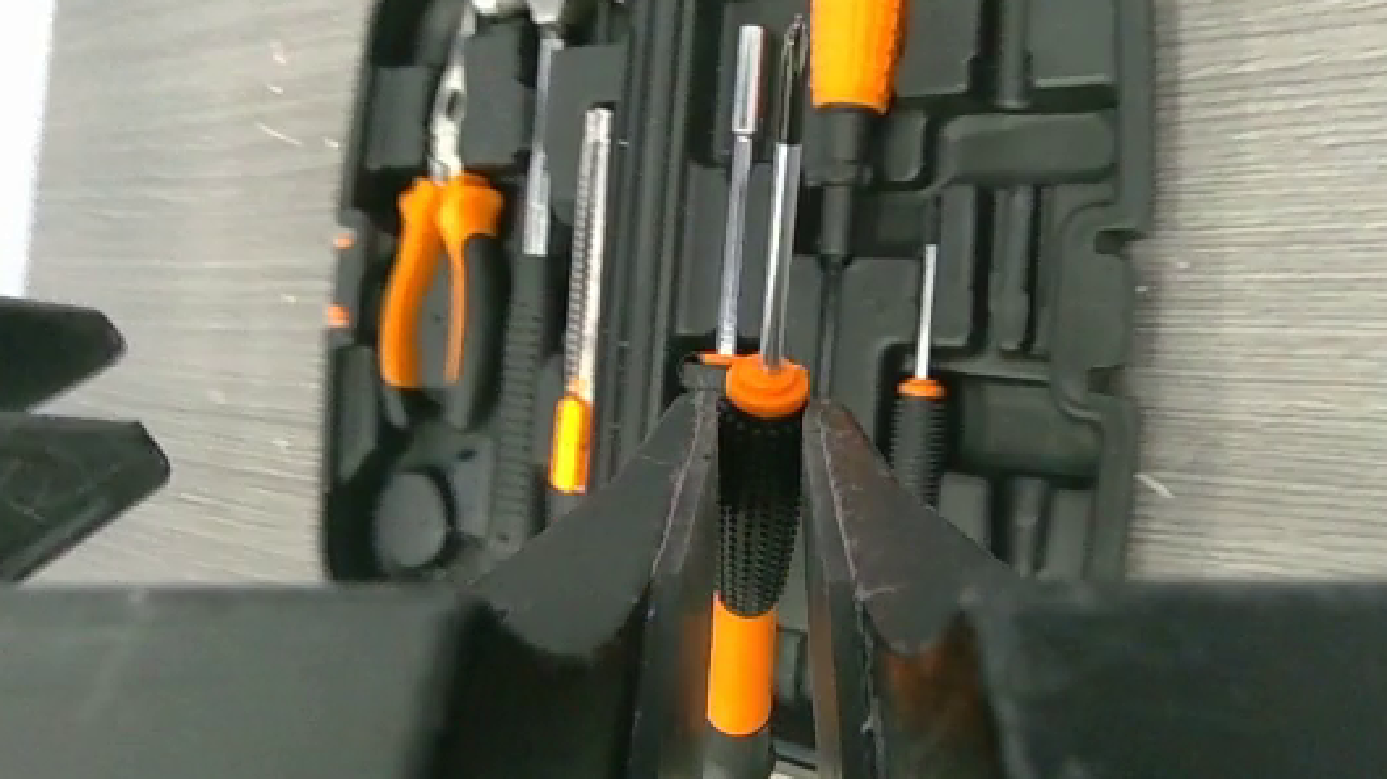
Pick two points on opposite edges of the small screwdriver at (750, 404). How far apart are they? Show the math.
True span ≈ 1.1 cm
Opposite edges: (722, 402), (803, 409)
Apparent span = sqrt((803 - 722)^2 + (409 - 402)^2) = 81 px
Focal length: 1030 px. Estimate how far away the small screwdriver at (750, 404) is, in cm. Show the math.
Distance = focal length * true span / apparent span = 1030 * 1.1 / 81 = 14.0 cm
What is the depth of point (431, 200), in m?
0.38
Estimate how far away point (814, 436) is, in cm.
12.4
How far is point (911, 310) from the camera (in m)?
0.28
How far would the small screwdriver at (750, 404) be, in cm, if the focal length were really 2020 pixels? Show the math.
Distance = focal length * true span / apparent span = 2020 * 1.1 / 81 = 27.4 cm
